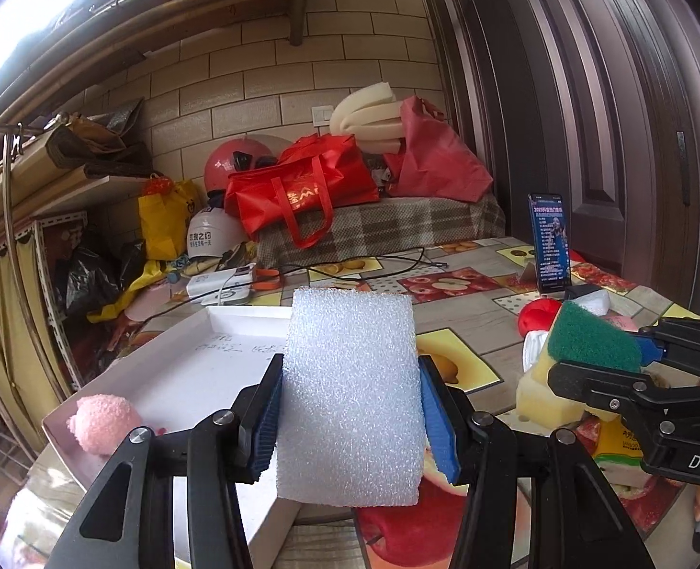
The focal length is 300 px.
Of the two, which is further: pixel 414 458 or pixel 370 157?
pixel 370 157

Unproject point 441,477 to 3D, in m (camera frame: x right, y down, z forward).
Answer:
(0.061, 0.127, 0.158)

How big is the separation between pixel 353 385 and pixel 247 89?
3.939 ft

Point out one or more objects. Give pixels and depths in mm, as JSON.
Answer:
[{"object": "white foam block", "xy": [353, 400], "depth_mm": 98}, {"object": "white tray", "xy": [240, 324], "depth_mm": 390}]

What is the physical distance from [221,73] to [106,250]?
0.803 meters

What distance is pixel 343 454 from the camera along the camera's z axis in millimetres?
87

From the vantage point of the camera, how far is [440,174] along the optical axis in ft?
2.465

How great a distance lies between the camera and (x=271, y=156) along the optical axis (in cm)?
86.1

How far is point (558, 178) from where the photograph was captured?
0.744 meters

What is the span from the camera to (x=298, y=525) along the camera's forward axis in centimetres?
13.2

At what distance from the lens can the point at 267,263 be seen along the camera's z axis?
0.787m

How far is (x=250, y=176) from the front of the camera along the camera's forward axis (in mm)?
735

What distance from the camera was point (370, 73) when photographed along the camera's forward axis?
0.965m

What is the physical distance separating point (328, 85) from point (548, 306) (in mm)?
1099

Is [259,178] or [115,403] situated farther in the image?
[259,178]

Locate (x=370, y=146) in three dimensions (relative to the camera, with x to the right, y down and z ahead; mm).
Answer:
(63, -434, 855)

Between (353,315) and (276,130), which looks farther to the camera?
(276,130)

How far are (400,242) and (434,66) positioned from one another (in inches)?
34.57
